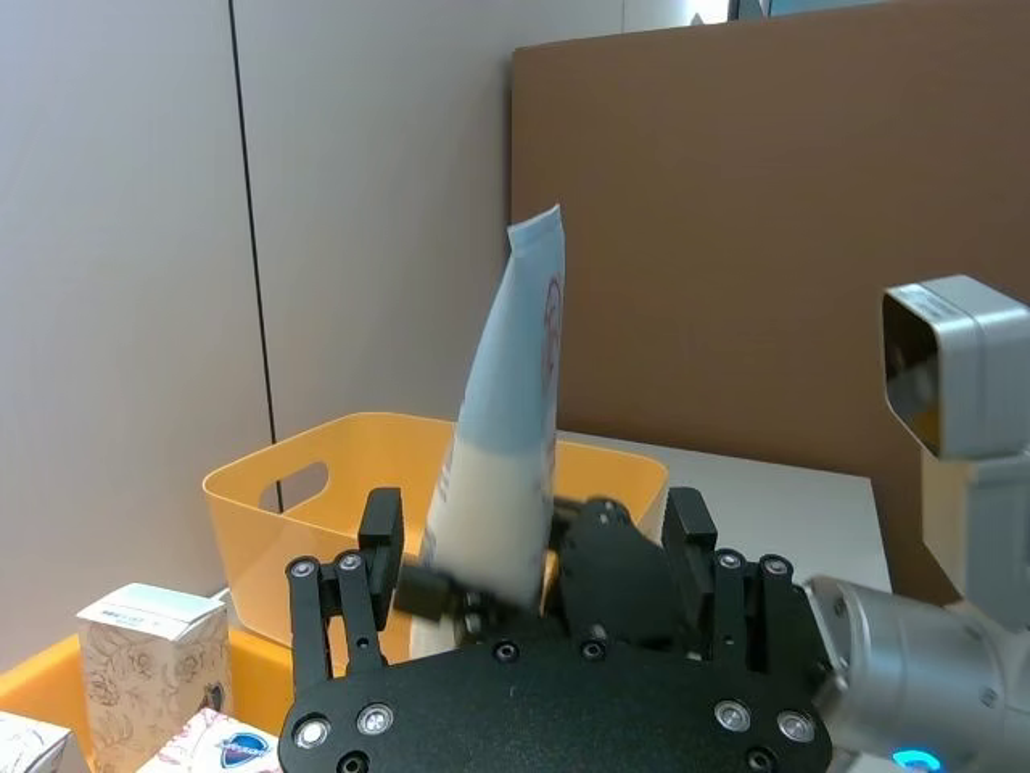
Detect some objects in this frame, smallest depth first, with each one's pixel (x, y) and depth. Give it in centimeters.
- beige floral box: [153, 657]; 30.4 cm
- yellow plastic basket: [47, 686]; 32.9 cm
- yellow plastic basket: [361, 453]; 60.1 cm
- brown cardboard panel: [741, 202]; 73.6 cm

